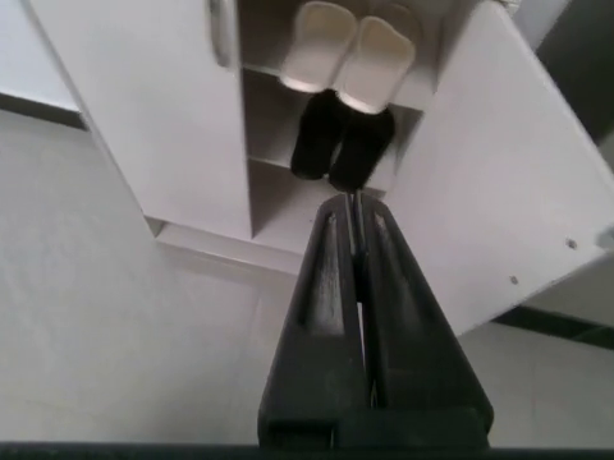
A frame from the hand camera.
Tell me: the point at (4,428) or the point at (123,28), which is nearer the camera?

It looks like the point at (123,28) is nearer.

Which lies at a shorter distance from the camera: the open door at (517,192) or the white slippers at (348,51)?

The open door, I think.

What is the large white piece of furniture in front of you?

Cabinet

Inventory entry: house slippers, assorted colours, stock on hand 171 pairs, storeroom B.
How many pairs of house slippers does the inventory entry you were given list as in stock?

171 pairs

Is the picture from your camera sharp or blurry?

Blurry

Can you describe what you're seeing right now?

My dark gripper is pointing toward a white cabinet with one door open, showing a pale pair of slippers on a shelf above a black pair.

Distance of the point at (201,146) from the lens?

I'd say 72.4cm.

Estimate the distance that separates the white slippers at (348,51) and the open door at (517,192).

Roughly 36.8cm in a straight line.

